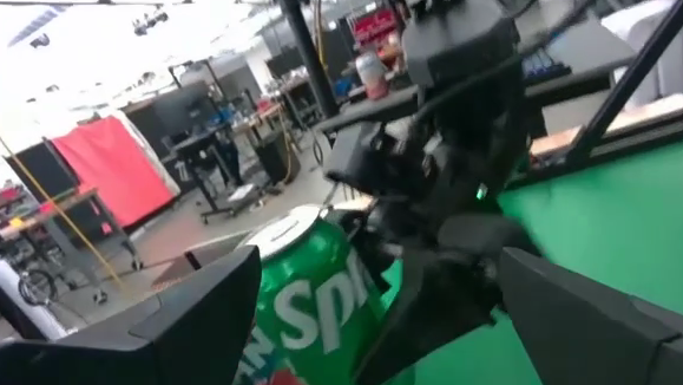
How much distance separates the camera from the spot at [26, 275]?
[1] 456.1 inches
[2] 225.1 inches
[3] 111.1 inches
[4] 54.8 inches
[3] 111.1 inches
Which is further into the scene, the spot at [242, 47] or the spot at [192, 258]?
[1] the spot at [192, 258]
[2] the spot at [242, 47]
[2] the spot at [242, 47]
What's the depth to the spot at [596, 38]?
[1] 24.0 inches
[2] 37.9 inches
[3] 59.9 inches
[2] 37.9 inches
What's the distance from my viewpoint to the spot at [328, 195]?
[1] 192.0 inches
[2] 134.6 inches
[2] 134.6 inches
Please report the distance between the lens and the spot at [197, 325].
[1] 2.8 inches
[2] 1.4 inches
[1] 2.8 inches
What's the distance from my viewpoint to the spot at [573, 318]?
[1] 0.8 inches
[2] 3.0 inches
[3] 0.4 inches
[4] 1.5 inches
[2] 3.0 inches
